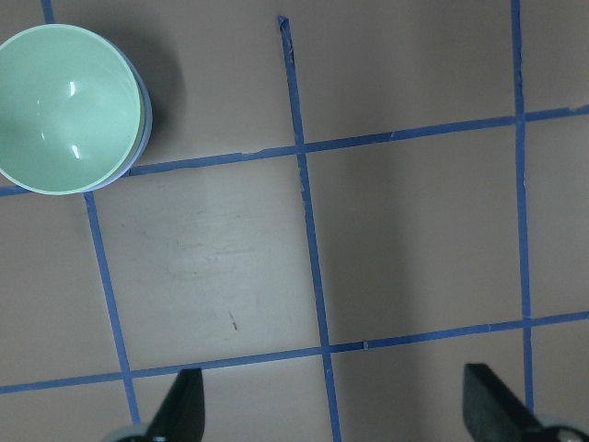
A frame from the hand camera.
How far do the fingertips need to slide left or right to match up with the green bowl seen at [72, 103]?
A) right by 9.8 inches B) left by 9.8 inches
B
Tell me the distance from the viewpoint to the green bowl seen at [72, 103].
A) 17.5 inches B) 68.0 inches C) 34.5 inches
A
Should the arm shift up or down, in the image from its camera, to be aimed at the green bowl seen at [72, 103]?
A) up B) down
A
